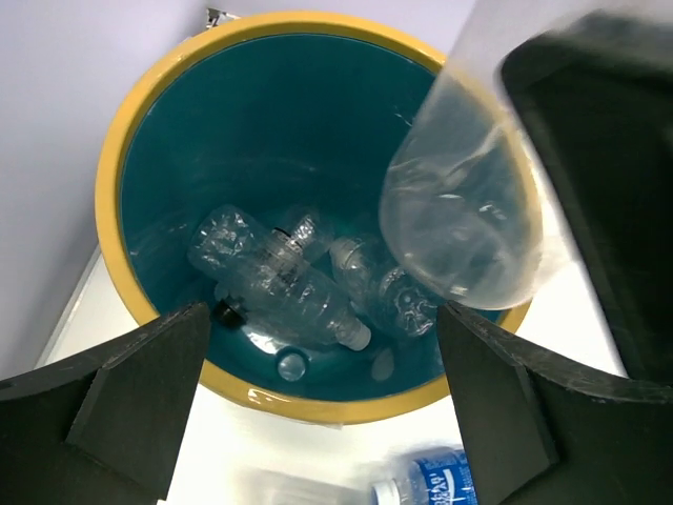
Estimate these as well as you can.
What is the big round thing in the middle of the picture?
A dark teal bin with a yellow rim
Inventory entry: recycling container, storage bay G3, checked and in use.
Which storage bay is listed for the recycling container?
Bay G3
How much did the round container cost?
The photo can't tell us its price.
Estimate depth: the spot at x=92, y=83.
15.6 inches.
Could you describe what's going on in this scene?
A camera looks down past dark gripper fingers into a round, teal container with a yellow rim. Several clear plastic bottles lie inside it, and more are on the white surface in front. A blurry, see-through object and a dark shape fill the right side of the view.
